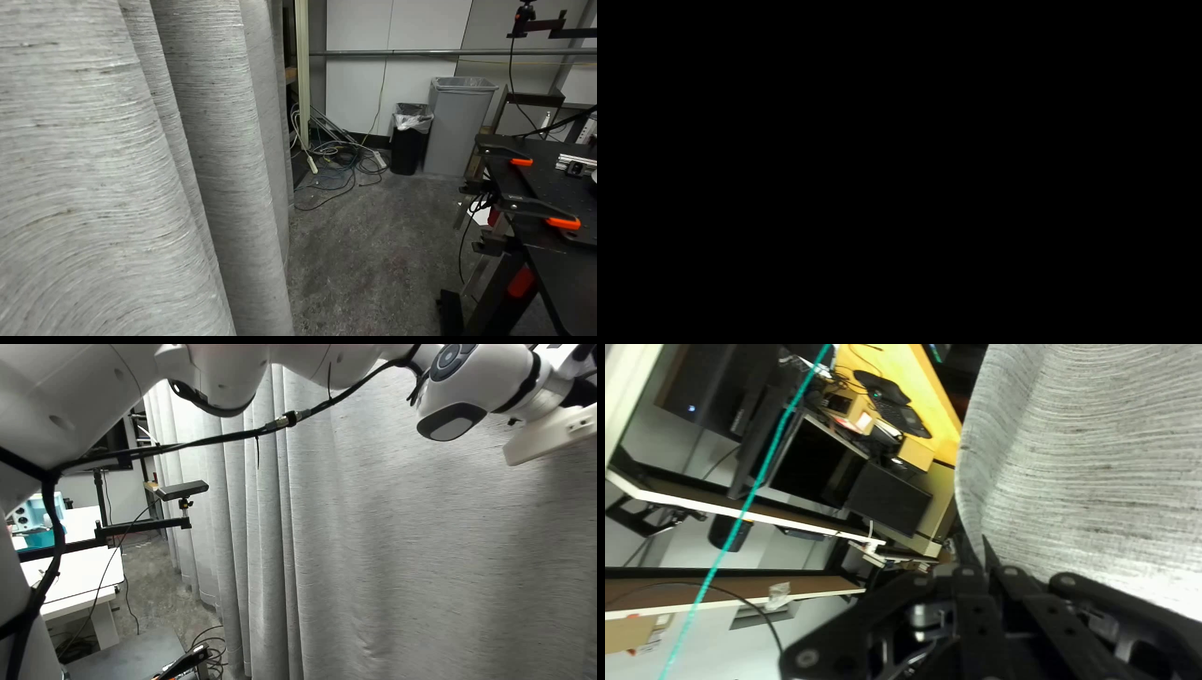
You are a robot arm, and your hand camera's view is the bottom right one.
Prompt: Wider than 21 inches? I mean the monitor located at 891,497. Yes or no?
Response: No.

